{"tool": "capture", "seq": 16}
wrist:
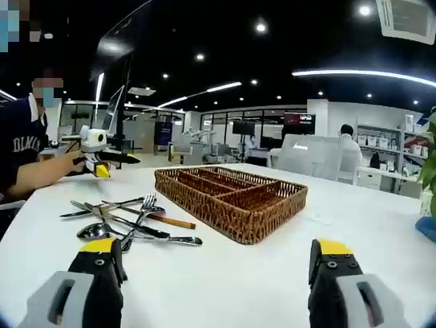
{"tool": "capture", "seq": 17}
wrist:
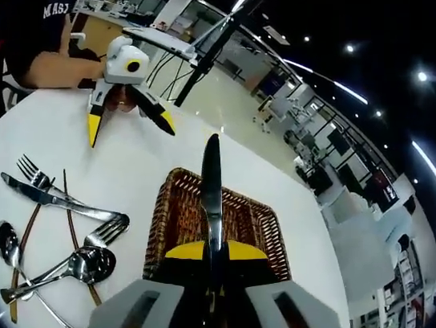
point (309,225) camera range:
56 cm
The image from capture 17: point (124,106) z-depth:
30 cm
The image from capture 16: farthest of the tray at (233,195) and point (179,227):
the tray at (233,195)
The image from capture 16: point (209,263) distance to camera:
19 cm
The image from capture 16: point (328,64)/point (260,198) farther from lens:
point (328,64)
